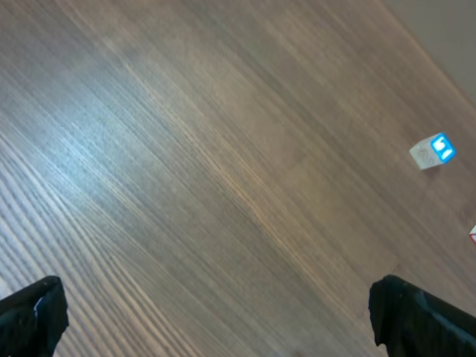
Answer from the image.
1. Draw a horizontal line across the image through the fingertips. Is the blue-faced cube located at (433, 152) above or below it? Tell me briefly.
In the image, the blue-faced cube located at (433, 152) is above the fingertips.
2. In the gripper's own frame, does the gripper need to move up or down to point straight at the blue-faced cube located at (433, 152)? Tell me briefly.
It's down in the gripper's frame.
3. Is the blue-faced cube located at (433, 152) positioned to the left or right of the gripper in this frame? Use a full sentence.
The lateral correction needed for the blue-faced cube located at (433, 152) is to the right.
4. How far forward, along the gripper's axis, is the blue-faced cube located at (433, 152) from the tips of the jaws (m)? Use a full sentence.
In the pointing direction, the distance still to close between the jaws and the blue-faced cube located at (433, 152) is 0.291 metres.
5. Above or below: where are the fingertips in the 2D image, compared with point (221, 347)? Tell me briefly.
In the 2D image, the fingertips are above point (221, 347).
